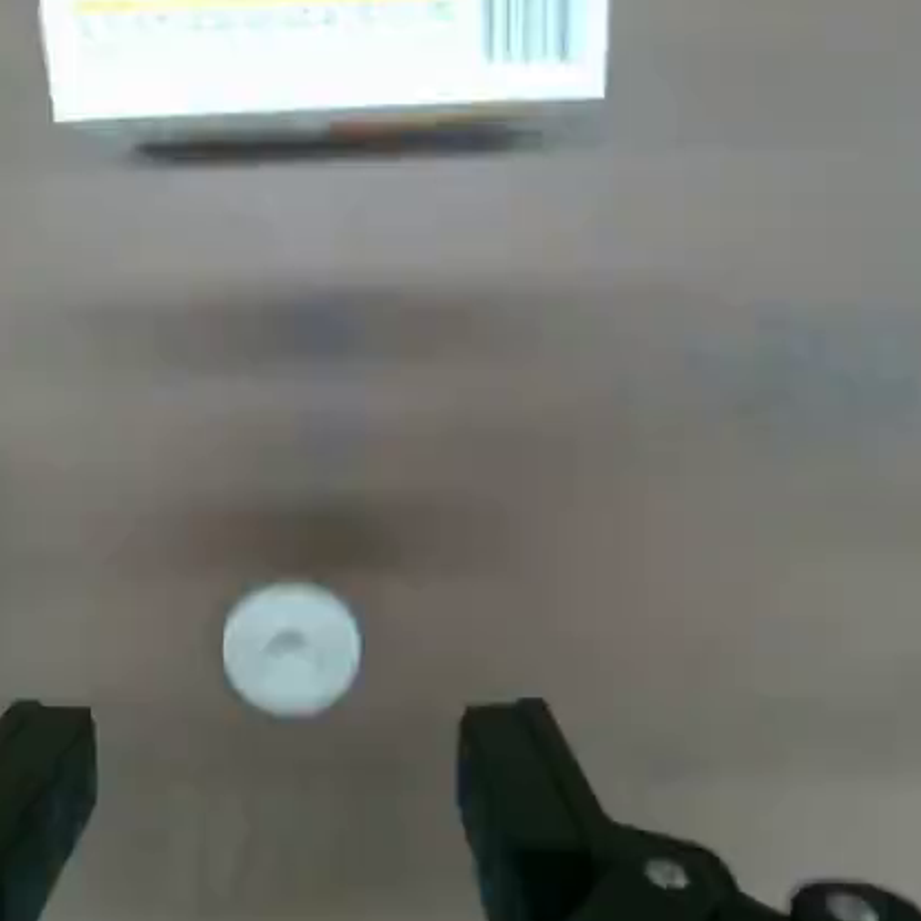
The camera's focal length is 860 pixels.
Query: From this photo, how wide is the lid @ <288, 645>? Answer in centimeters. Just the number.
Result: 6.1
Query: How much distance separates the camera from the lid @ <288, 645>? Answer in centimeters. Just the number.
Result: 37.7
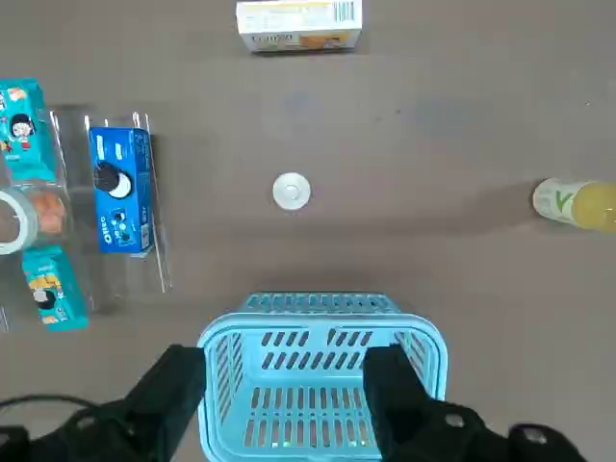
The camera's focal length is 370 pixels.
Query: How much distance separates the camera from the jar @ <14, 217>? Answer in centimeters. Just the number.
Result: 43.0
